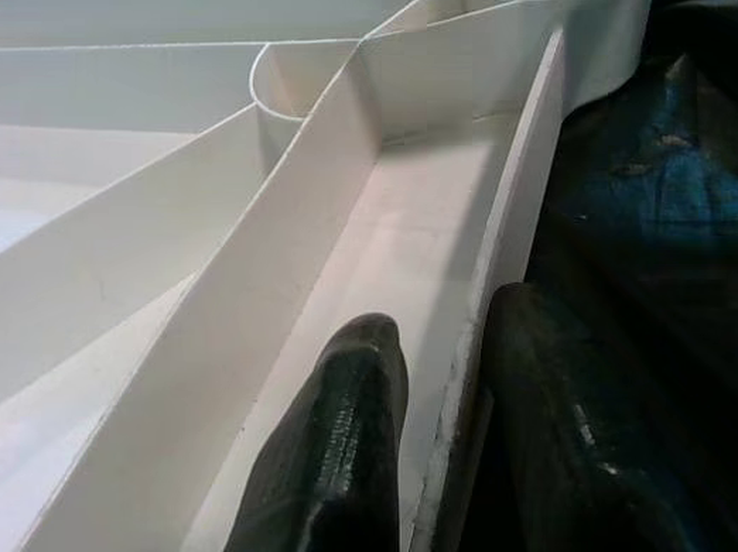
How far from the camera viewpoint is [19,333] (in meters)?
0.16

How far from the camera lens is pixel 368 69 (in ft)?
0.62

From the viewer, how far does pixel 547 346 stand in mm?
74

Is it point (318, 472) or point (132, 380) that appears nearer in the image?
point (318, 472)

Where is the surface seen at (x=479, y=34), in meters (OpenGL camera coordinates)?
(0.035, 0.076, -0.178)

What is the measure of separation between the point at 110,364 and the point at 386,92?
12.0 centimetres

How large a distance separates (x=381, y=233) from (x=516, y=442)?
0.10 m

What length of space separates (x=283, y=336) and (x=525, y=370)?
8.6 centimetres

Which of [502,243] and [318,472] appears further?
[502,243]

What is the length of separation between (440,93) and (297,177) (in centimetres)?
6.4

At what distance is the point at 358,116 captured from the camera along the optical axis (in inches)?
7.32

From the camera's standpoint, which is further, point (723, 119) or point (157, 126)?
point (157, 126)

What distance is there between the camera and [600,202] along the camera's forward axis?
16.2 cm

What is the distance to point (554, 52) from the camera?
0.523 ft

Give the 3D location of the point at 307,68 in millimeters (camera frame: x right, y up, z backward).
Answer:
(-21, 71, -195)

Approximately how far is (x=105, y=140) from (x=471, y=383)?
8.93 inches

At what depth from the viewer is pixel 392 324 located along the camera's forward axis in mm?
95

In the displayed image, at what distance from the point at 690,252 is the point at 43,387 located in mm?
179

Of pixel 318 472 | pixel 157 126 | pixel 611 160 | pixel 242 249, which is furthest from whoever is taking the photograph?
pixel 157 126

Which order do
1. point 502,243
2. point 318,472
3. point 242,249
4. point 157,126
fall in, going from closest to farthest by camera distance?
point 318,472, point 502,243, point 242,249, point 157,126

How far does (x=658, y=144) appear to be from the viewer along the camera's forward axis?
0.566 ft

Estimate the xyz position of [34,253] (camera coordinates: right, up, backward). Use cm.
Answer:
(-9.0, 0.6, -15.6)

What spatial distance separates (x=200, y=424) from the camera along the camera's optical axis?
4.79 inches
